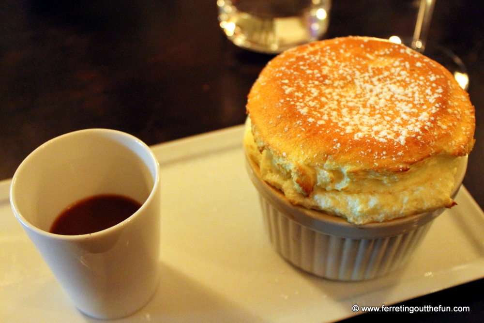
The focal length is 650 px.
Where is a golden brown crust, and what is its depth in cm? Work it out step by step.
Location: (359, 108)
Edge pixels: (247, 106), (473, 112)
Size in pixels = √((473 − 247)² + (112 − 106)²) = 226 px
Real size ≈ 9.5 cm
Depth = focal length × real size / size in pixels = 650 × 9.5 / 226 = 27.3 cm
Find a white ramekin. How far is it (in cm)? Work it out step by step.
Location: (340, 236)
Edge pixels: (267, 226), (418, 244)
Size in pixels = √((418 − 267)² + (244 − 226)²) = 152 px
Real size ≈ 6.5 cm
Depth = focal length × real size / size in pixels = 650 × 6.5 / 152 = 27.8 cm
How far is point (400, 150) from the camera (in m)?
0.251
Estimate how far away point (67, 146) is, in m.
0.278
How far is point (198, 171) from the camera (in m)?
0.344
